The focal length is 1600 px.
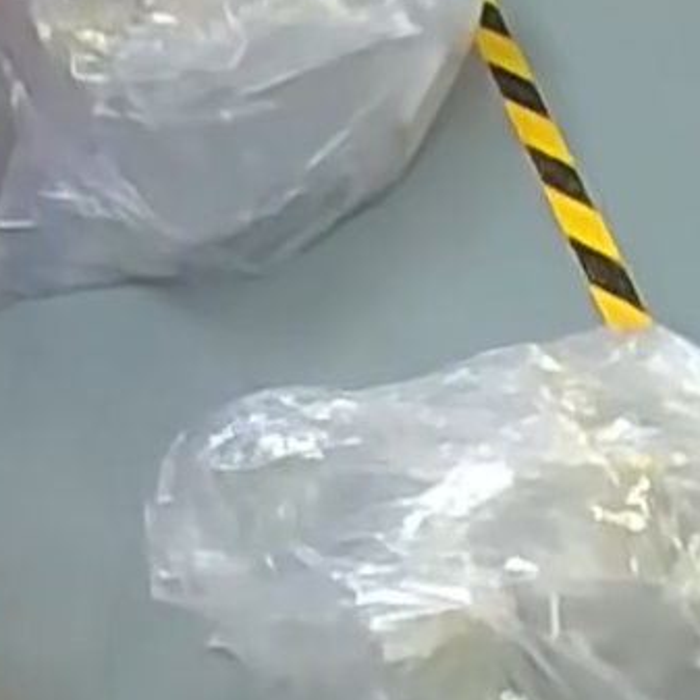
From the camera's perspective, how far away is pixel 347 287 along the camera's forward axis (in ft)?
4.92

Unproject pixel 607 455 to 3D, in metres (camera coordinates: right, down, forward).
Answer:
(0.177, 0.072, 1.114)

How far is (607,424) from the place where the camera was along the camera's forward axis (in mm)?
1136

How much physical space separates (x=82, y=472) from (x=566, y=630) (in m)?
0.42

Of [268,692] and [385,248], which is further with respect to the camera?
[385,248]

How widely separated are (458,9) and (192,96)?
0.30m

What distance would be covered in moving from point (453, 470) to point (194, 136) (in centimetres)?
42.8

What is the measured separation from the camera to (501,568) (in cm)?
104.3

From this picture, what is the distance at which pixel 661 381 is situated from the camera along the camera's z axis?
121.5 centimetres

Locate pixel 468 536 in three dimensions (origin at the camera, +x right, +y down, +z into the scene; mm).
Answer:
(76, 120, 1042)

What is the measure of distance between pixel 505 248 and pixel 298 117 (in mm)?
253

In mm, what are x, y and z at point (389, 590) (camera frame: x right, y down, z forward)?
(25, 153, 1032)

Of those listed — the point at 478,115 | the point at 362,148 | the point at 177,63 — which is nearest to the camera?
the point at 177,63

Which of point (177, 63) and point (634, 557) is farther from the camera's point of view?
point (177, 63)

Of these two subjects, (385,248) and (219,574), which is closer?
(219,574)

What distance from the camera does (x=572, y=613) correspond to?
110.9 centimetres

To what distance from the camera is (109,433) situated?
133.0 centimetres

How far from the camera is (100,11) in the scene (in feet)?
4.41

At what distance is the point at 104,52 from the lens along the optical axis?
1.30m

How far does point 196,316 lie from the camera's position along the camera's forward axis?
146.1 cm

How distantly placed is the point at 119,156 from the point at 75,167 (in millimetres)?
52

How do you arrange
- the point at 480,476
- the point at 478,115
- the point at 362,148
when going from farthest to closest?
the point at 478,115 → the point at 362,148 → the point at 480,476

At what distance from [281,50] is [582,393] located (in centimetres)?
45.1
